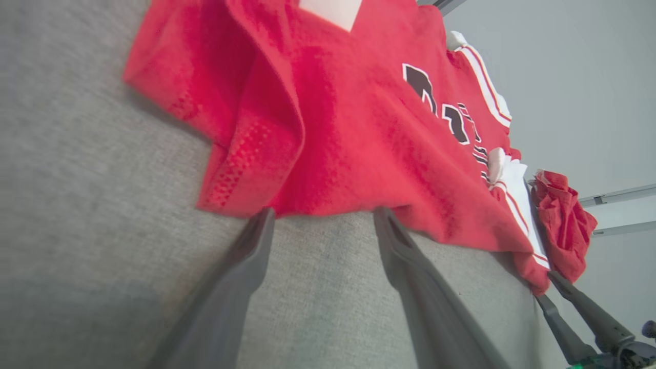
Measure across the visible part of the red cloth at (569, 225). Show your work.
True size ≈ 16.8 cm
Edge pixels: (555, 173), (582, 273)
Size in pixels = √((582 - 555)² + (273 - 173)²) = 104 px
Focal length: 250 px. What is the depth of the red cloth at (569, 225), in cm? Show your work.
Depth = focal length · true size / size in pixels = 250 · 16.8 / 104 = 40.4 cm
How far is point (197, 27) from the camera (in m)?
0.081
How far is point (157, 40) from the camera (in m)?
0.078
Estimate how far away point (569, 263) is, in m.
0.373
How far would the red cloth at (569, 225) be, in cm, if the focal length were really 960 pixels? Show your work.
Depth = focal length · true size / size in pixels = 960 · 16.8 / 104 = 155.1 cm
